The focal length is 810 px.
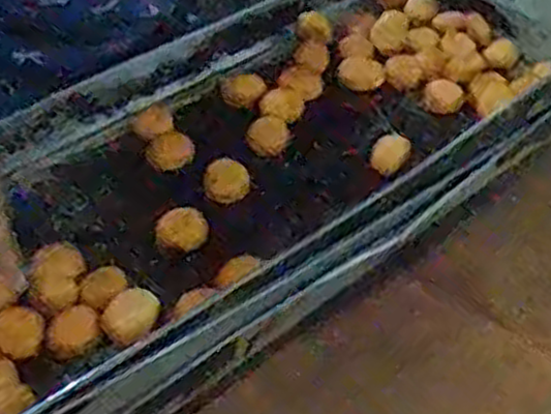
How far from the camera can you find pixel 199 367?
78.6 centimetres

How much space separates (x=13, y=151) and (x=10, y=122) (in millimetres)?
38

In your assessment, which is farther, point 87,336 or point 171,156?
point 171,156

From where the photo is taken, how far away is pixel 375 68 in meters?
1.060

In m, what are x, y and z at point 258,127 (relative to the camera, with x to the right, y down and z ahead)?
(-0.021, -0.100, 1.016)

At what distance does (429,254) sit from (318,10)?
384 mm

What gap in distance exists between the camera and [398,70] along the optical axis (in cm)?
108.0

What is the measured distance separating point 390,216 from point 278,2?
40.5cm

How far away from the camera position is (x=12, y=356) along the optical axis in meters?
0.753

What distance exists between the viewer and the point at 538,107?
996 mm

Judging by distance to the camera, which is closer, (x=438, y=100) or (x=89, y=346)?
(x=89, y=346)

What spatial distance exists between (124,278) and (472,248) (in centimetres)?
45.8

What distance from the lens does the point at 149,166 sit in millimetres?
980

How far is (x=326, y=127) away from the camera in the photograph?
41.11 inches

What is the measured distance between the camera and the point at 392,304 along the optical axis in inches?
37.00

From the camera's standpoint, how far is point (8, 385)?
2.428ft

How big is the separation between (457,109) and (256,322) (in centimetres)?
41.9

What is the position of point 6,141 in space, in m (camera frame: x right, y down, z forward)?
(-0.310, -0.076, 0.937)

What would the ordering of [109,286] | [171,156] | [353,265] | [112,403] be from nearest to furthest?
1. [112,403]
2. [109,286]
3. [353,265]
4. [171,156]

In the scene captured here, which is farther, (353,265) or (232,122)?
(232,122)

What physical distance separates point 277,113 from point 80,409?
18.79 inches

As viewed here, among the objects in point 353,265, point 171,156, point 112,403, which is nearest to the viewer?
point 112,403

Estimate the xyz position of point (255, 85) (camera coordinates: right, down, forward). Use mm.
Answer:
(-26, -160, 1058)
